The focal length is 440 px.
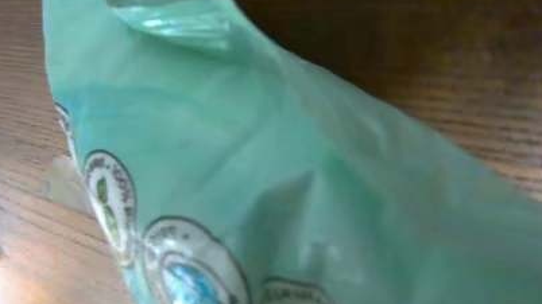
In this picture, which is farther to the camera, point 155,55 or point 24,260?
point 24,260

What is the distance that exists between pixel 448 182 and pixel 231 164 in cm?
3.5

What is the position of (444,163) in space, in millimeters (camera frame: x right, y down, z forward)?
(28, 2, 72)

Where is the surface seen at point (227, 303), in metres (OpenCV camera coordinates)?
(-0.006, 0.021, 0.061)

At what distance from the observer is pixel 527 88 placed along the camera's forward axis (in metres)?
0.063

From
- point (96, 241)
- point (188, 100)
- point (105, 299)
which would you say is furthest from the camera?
point (105, 299)

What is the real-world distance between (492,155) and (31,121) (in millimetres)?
127

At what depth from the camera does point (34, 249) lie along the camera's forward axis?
0.196 meters

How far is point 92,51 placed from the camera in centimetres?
7.4

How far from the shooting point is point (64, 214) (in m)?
0.160

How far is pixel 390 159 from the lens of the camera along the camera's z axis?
71mm

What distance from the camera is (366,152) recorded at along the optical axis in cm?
7.1

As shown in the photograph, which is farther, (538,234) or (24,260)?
(24,260)

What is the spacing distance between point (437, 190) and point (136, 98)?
5.0cm

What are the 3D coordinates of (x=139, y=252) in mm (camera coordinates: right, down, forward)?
(-20, 15, 66)

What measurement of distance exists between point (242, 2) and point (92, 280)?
0.153 m

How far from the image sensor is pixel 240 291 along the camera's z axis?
0.061m

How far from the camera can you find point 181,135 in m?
0.067

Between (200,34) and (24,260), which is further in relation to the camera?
(24,260)

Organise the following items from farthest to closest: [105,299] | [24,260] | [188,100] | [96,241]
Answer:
[24,260] → [105,299] → [96,241] → [188,100]

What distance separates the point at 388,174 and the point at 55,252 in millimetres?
166

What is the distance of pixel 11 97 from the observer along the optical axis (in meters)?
0.130
